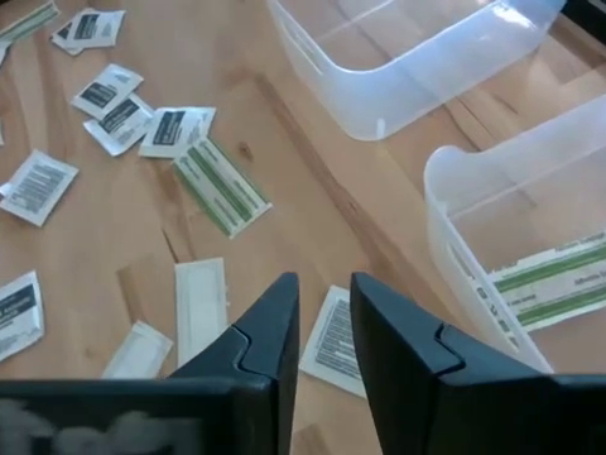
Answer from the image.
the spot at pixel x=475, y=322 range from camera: 24.6cm.
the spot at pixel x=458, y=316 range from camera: 24.9cm.
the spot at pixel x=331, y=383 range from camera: 24.4cm.
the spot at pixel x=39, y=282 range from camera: 30.6cm.
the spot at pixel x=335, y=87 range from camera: 26.3cm.
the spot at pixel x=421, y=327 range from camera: 7.5cm.
